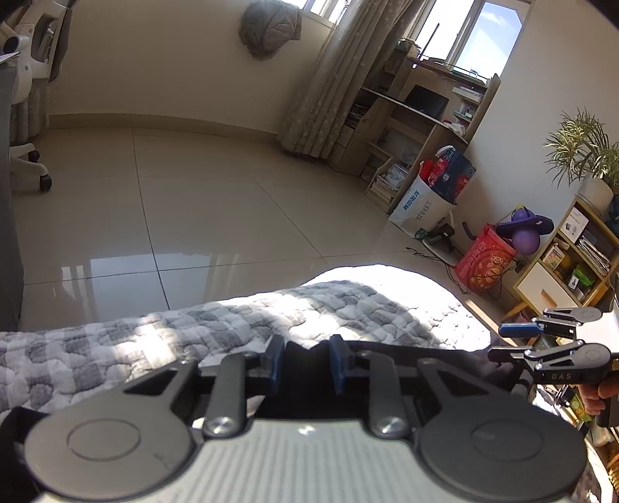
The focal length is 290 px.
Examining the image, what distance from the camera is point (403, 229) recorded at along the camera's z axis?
1684 millimetres

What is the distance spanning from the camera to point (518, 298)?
1347 mm

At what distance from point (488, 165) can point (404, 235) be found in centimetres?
72.0

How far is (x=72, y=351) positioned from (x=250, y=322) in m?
0.121

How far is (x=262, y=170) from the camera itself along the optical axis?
1.515m

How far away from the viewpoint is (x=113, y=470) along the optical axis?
0.038m

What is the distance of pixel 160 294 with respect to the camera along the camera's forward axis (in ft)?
2.123

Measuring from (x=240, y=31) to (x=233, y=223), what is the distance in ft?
4.500

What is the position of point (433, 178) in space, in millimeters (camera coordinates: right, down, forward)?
(726, -532, 1463)

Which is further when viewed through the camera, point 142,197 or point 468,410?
point 142,197

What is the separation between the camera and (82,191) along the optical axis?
2.584 feet

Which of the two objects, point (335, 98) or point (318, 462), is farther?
point (335, 98)

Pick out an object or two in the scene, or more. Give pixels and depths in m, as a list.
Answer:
- glossy beige tiled floor [201, 201]: 1.042 m

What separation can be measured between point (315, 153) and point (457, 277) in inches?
51.21

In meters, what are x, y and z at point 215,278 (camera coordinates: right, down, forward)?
(-0.247, 0.017, 0.769)

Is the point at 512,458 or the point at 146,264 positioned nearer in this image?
the point at 512,458

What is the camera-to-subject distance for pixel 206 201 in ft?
3.462

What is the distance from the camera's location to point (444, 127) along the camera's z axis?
4.695 feet
